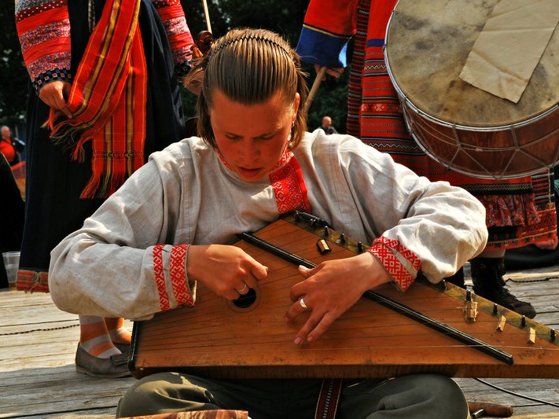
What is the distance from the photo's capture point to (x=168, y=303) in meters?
1.65

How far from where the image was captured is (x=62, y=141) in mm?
2513

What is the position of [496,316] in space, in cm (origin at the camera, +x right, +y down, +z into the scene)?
(50, 25, 159)

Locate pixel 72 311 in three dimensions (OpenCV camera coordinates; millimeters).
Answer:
(-511, 253, 1723)

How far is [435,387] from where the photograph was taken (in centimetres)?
150

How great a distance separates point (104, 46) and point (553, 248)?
3.07m

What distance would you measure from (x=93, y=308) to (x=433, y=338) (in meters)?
0.81

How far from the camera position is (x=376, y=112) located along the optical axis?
2.82 m

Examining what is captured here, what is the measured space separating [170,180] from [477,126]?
3.51 feet

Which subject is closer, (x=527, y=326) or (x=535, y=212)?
(x=527, y=326)

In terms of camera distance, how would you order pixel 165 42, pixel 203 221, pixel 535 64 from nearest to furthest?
pixel 203 221
pixel 535 64
pixel 165 42

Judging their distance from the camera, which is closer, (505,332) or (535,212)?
(505,332)

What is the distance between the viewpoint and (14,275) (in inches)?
180

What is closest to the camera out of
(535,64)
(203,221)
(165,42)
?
(203,221)

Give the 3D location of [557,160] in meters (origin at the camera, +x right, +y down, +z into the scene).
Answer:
(1.00, -0.18, 2.49)

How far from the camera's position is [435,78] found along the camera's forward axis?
94.4 inches

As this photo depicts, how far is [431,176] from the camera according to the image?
283 cm

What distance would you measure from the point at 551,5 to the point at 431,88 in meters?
0.50

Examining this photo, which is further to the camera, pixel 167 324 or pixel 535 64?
pixel 535 64

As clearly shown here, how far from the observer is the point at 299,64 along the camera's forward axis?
1917 millimetres

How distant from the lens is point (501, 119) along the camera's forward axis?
2.26 meters

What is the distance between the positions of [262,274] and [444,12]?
4.55 ft

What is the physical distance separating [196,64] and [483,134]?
40.6 inches
